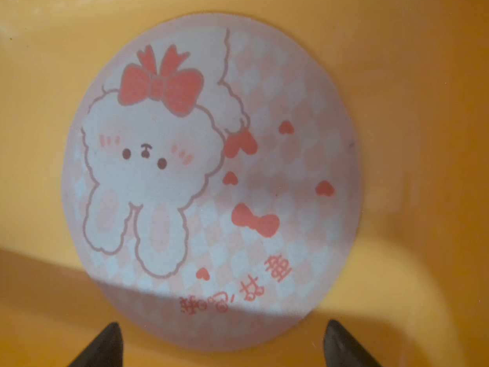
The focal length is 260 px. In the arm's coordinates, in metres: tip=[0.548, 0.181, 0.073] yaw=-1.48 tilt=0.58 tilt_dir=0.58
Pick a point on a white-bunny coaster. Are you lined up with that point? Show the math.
White-bunny coaster: at (212, 179)
Going straight down, the gripper lands at: (255, 294)
Error right in the picture ≈ -0.024 m
Error up in the picture ≈ 0.056 m
Picture right, in the arm's axes = (cos(yaw), sin(yaw)) = (cos(-1.48), sin(-1.48)) = (0.091, -0.996)
Picture up, in the arm's axes = (-sin(yaw), cos(yaw)) = (0.996, 0.091)
Move = error right × picture right + error up × picture up = -0.024 × (0.091, -0.996) + 0.056 × (0.996, 0.091) = (0.054, 0.029) m
Goal = tip + move = (0.548, 0.181) + (0.054, 0.029) = (0.602, 0.210) m
Distance to move = √(0.054² + 0.029²) = 0.061 m
Lined up (within 0.02 m)? 0.061 ≥ 0.02, so no
